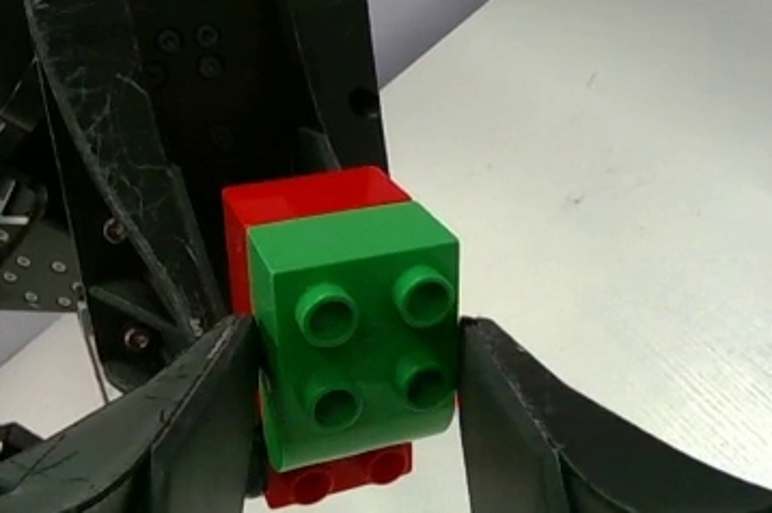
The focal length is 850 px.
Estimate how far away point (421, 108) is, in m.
0.814
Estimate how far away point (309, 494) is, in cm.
16.1
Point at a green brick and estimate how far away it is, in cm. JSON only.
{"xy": [354, 287], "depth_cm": 13.4}
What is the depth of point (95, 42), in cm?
19.1
